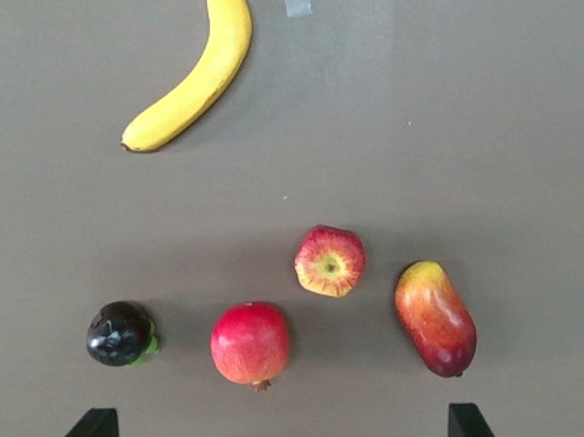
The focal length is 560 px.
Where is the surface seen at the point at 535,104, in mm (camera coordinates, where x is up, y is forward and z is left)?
(114, 538, -242)

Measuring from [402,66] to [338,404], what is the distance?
1.186ft

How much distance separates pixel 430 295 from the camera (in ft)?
1.731

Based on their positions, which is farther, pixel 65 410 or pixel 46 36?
pixel 65 410

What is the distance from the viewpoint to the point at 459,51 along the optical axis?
53.3 cm

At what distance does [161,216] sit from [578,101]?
435 mm

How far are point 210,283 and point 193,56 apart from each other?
9.03 inches

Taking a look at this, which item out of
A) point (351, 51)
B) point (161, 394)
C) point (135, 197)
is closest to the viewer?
point (351, 51)

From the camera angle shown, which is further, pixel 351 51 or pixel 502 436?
pixel 502 436

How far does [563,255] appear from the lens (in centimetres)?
56.4

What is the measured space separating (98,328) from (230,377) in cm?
13.6

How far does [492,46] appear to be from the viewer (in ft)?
1.740

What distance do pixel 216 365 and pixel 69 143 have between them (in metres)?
0.265

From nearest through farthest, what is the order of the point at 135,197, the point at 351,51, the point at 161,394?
the point at 351,51
the point at 135,197
the point at 161,394

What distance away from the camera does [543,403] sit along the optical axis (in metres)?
0.595

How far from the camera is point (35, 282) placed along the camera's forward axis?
59.4cm

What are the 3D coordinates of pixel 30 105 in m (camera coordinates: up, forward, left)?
(0.112, 0.560, 0.257)

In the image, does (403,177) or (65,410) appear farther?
(65,410)

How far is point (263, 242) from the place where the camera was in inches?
22.66

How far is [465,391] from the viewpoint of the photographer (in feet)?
1.957

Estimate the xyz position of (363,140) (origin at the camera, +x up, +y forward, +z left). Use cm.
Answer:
(7.8, 55.2, -7.1)

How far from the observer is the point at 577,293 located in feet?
1.872

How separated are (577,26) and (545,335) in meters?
0.318
